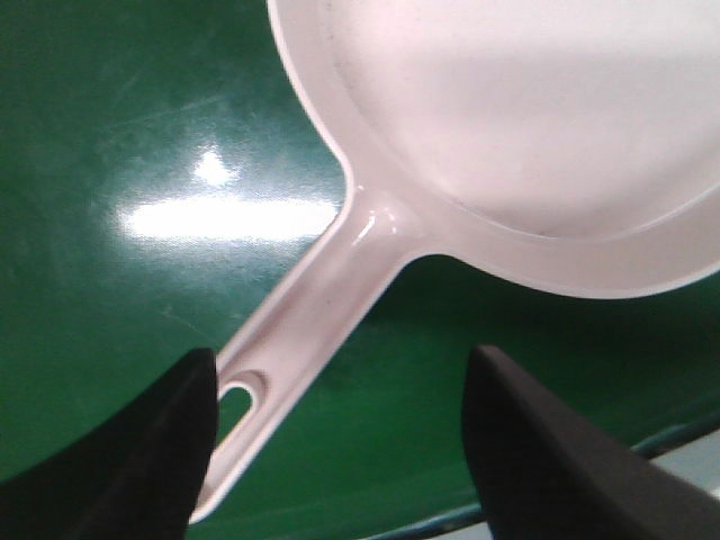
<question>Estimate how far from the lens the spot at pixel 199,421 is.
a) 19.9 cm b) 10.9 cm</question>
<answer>b</answer>
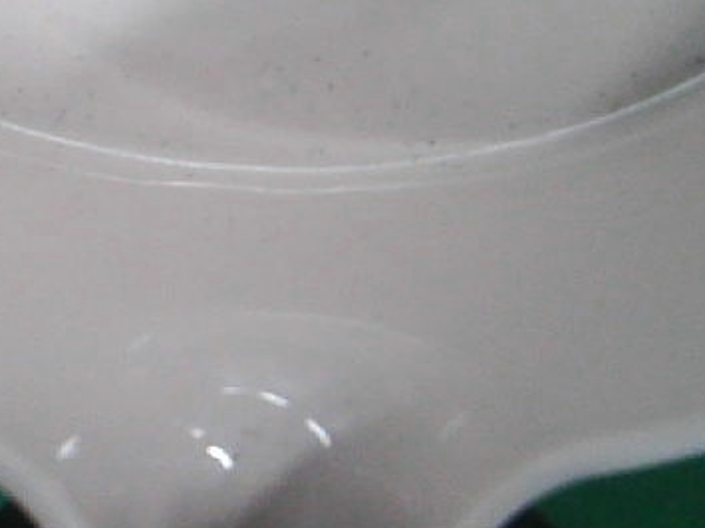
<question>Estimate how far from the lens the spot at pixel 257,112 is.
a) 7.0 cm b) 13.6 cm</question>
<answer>b</answer>
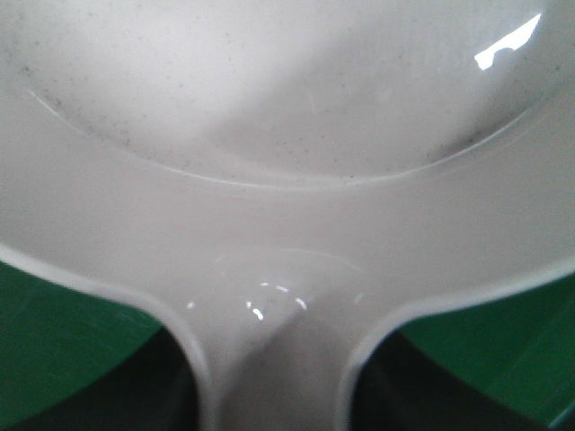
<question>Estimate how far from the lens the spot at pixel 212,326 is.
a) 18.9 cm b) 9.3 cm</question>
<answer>b</answer>
